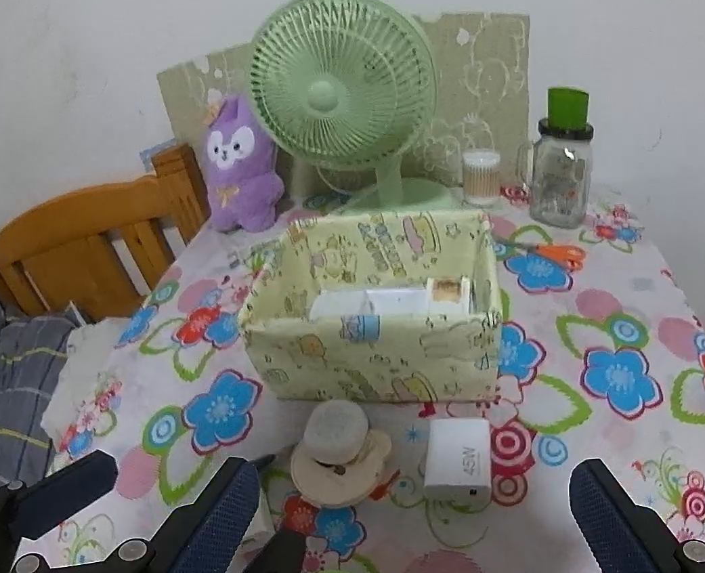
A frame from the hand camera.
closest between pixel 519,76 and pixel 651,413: Pixel 651,413
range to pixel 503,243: 50.3 centimetres
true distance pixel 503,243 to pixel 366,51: 28.9 centimetres
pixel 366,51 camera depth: 35.7 centimetres
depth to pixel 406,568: 23.0 centimetres
